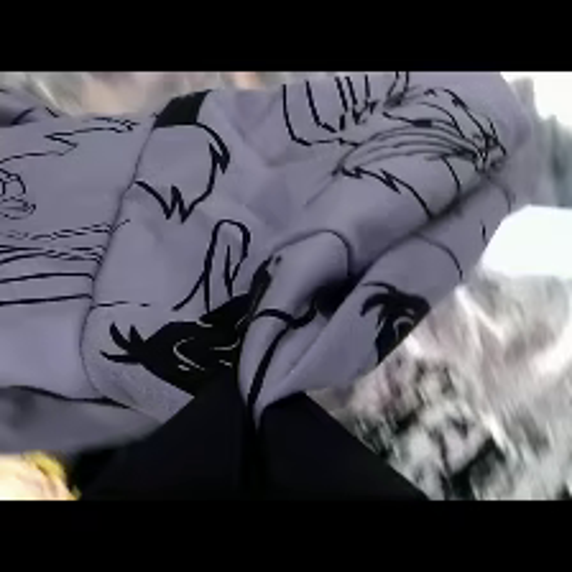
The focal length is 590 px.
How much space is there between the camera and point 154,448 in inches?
4.42

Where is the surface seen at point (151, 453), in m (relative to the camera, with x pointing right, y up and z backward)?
(-0.018, -0.026, -0.111)

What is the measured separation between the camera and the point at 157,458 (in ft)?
0.354

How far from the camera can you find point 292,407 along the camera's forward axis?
137 mm

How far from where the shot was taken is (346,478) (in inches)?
4.12

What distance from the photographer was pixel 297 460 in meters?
0.117

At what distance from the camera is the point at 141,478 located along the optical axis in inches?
3.95

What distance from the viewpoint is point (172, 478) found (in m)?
0.101

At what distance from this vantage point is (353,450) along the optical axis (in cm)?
11.6

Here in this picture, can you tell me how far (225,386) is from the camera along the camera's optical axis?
0.145 m
